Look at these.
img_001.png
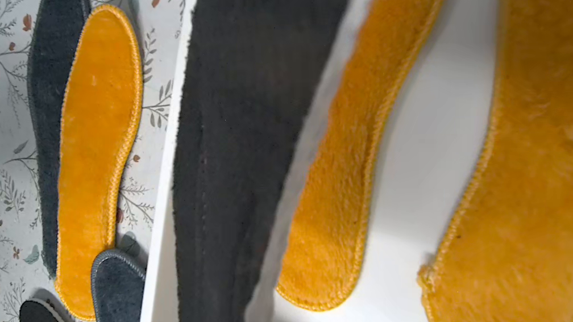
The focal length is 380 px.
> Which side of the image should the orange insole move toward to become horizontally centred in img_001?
right
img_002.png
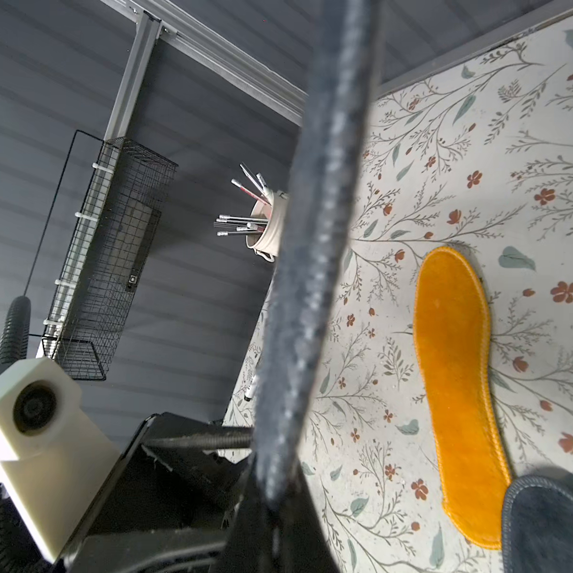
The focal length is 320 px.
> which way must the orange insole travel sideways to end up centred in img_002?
left
